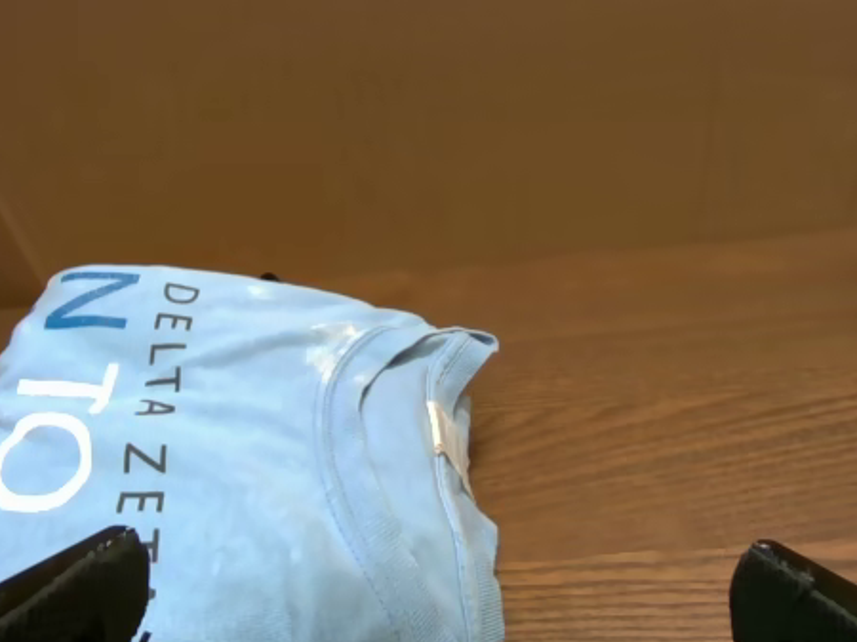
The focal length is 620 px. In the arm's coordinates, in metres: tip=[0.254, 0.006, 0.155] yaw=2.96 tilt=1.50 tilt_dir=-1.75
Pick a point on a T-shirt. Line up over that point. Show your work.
T-shirt: pixel (221, 410)
Spot straight below the gripper: below the picture
Error right in the picture: about -0.090 m
Error up in the picture: about 0.125 m
Picture right, in the arm's axes = (cos(yaw), sin(yaw)) = (cos(2.96), sin(2.96)) = (-0.984, 0.181)
Picture up, in the arm's axes = (-sin(yaw), cos(yaw)) = (-0.181, -0.984)
Move = error right * picture right + error up * picture up = -0.090 * (-0.984, 0.181) + 0.125 * (-0.181, -0.984) = (0.066, -0.139) m
Goal = tip + move = (0.254, 0.006) + (0.066, -0.139) = (0.320, -0.133) m
Length of the move = sqrt(0.066^2 + (-0.139)^2) = 0.154 m
Lined up already (within 0.02 m)? 0.154 >= 0.02, so no
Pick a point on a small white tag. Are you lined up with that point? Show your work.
Small white tag: pixel (450, 446)
Spot straight below the gripper: below the picture
Error right in the picture: about -0.006 m
Error up in the picture: about 0.149 m
Picture right, in the arm's axes = (cos(yaw), sin(yaw)) = (cos(2.96), sin(2.96)) = (-0.984, 0.181)
Picture up, in the arm's axes = (-sin(yaw), cos(yaw)) = (-0.181, -0.984)
Move = error right * picture right + error up * picture up = -0.006 * (-0.984, 0.181) + 0.149 * (-0.181, -0.984) = (-0.021, -0.148) m
Goal = tip + move = (0.254, 0.006) + (-0.021, -0.148) = (0.233, -0.142) m
Length of the move = sqrt((-0.021)^2 + (-0.148)^2) = 0.149 m
Lined up (within 0.02 m)? 0.149 >= 0.02, so no
